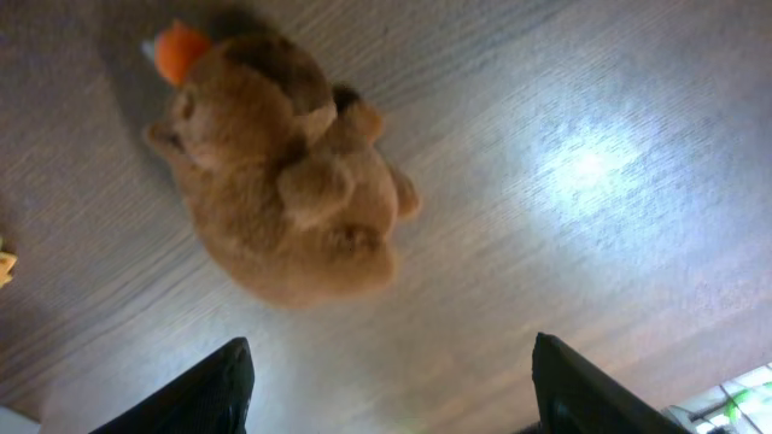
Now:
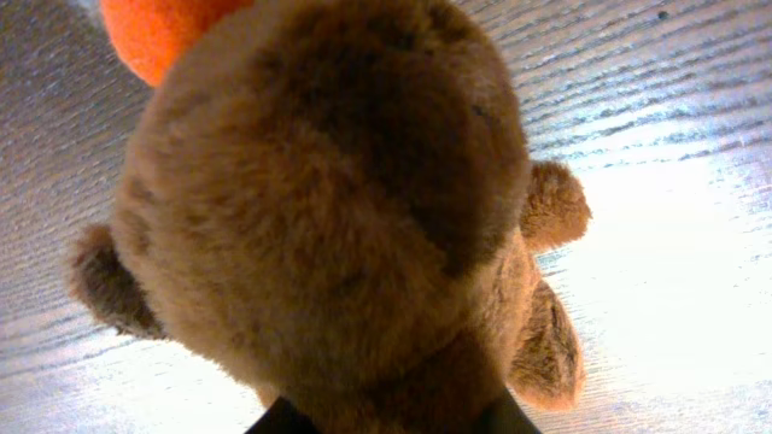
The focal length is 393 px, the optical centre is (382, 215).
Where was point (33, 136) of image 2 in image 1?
[93, 165]
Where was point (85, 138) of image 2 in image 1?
[122, 158]
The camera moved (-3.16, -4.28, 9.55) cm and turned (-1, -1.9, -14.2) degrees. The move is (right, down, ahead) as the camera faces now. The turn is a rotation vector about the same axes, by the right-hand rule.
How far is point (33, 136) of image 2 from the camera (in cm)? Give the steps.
Same point in image 1: (93, 165)
Lens distortion: small
Corrected for the turn = (93, 165) rotated by (1, 1.9, 14.2) degrees = (133, 93)
Shift in x = 133 - 33 = 100 px
Pixels from centre = 133 - 382 = -249 px
Depth = (focal length · move right - pixels from centre · move ahead) / shift = (393 · (-3.16) - (-249) · 9.55) / 100 = (-1241.88 - (-2377.95)) / 100 = 1136.07 / 100 = 11.4 cm
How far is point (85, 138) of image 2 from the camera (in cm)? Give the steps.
Same point in image 1: (122, 158)
Lens distortion: small
Corrected for the turn = (122, 158) rotated by (1, 1.9, 14.2) degrees = (161, 93)
Shift in x = 161 - 85 = 76 px
Pixels from centre = 161 - 382 = -221 px
Depth = (focal length · move right - pixels from centre · move ahead) / shift = (393 · (-3.16) - (-221) · 9.55) / 76 = (-1241.88 - (-2110.55)) / 76 = 868.67 / 76 = 11.4 cm
